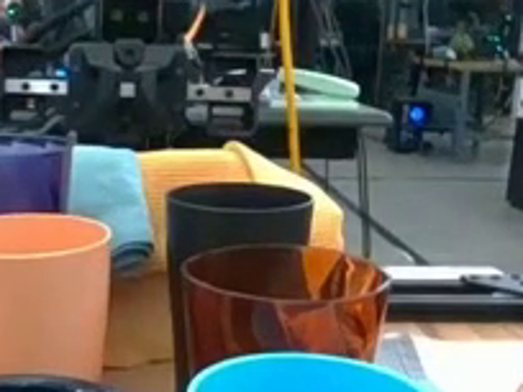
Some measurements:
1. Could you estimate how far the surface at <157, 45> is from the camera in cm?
From the lens, the surface at <157, 45> is about 61.5 cm away.
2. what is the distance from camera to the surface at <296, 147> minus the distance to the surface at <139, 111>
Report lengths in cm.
The extra depth of the surface at <296, 147> over the surface at <139, 111> is 56.4 cm.
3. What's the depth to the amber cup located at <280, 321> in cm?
The camera is separated from the amber cup located at <280, 321> by 35.3 cm.
